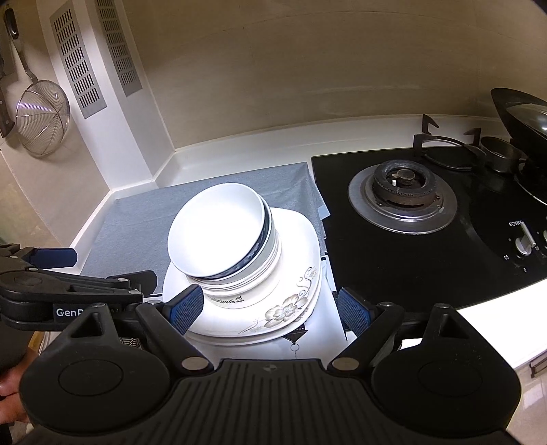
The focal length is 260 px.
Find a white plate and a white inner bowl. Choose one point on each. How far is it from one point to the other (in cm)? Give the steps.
White plate: at (299, 263), depth ≈ 30.7 cm
White inner bowl: at (217, 227), depth ≈ 28.4 cm
Offset across the image ≈ 10.3 cm
Depth offset = 30.7 − 28.4 = 2.3 cm
Total distance = √(offset across the image² + depth offset²) = √(10.3² + 2.3²) = 10.6 cm
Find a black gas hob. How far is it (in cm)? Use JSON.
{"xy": [475, 257], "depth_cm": 29.5}
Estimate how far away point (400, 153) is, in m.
0.506
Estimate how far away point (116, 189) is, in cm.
55.7
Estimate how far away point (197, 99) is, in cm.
54.1
